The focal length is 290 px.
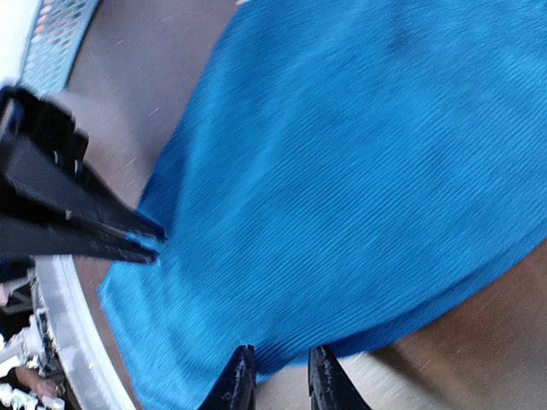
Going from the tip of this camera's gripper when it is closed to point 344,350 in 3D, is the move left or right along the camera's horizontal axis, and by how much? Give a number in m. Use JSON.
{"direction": "right", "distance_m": 0.021}

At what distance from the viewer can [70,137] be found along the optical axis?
134 millimetres

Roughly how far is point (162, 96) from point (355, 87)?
0.13 metres

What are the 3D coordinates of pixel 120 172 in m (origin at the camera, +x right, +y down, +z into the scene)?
(-0.123, -0.024, 0.204)

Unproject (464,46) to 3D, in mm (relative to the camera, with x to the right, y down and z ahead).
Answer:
(57, -48, 67)

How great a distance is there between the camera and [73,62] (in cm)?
32.4

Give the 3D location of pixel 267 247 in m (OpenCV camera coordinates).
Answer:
(-0.004, 0.016, 0.105)

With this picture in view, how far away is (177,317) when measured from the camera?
140 millimetres

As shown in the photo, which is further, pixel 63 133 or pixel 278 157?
pixel 63 133

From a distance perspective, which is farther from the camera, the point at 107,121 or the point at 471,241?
the point at 107,121

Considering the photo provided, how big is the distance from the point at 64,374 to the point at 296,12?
1.14 meters

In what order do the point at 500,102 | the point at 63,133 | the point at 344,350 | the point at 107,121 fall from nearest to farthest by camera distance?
the point at 500,102
the point at 344,350
the point at 63,133
the point at 107,121

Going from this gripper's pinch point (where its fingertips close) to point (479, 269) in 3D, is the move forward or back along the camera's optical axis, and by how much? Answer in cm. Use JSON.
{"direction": "back", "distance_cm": 2.4}

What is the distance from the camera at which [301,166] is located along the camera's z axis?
0.319 feet

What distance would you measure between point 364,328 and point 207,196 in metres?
0.08

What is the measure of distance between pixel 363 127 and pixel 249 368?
0.08 m

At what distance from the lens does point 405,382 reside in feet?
0.28

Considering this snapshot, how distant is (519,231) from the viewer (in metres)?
0.06

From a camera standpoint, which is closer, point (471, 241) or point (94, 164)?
point (471, 241)

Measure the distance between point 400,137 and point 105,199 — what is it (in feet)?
0.38

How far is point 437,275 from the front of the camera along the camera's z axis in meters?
0.07

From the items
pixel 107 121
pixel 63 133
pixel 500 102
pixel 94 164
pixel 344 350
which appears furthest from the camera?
pixel 94 164

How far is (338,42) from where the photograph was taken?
0.09m

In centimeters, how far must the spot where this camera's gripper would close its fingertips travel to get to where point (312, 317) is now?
1.9

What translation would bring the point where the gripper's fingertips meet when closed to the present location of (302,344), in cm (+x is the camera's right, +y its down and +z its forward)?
(0.7, -0.5, 0.1)

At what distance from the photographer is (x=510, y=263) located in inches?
2.60

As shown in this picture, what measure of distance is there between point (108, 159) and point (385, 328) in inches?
9.51
